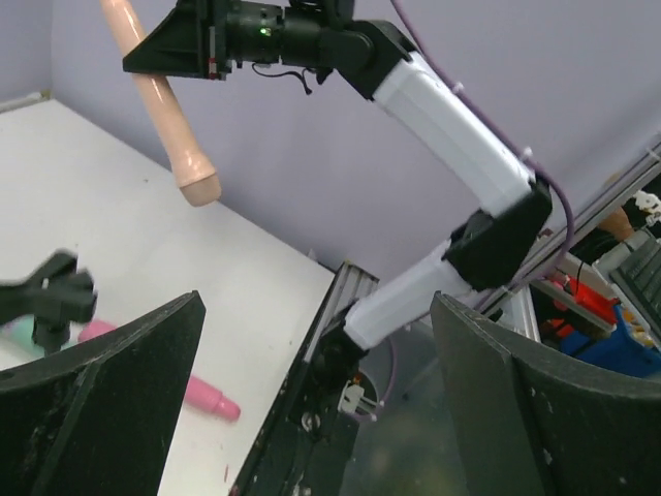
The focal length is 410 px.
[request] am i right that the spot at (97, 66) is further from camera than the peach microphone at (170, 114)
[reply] Yes
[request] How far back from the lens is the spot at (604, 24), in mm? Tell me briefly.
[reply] In camera coordinates, the spot at (604, 24) has a depth of 567 mm.
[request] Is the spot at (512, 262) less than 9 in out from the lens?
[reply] No
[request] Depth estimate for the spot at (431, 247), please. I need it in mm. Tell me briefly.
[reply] From the lens, the spot at (431, 247) is about 849 mm away.
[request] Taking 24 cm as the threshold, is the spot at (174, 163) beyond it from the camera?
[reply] Yes
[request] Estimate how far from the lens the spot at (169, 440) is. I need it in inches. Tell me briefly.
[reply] The spot at (169, 440) has a depth from the camera of 4.8 in.
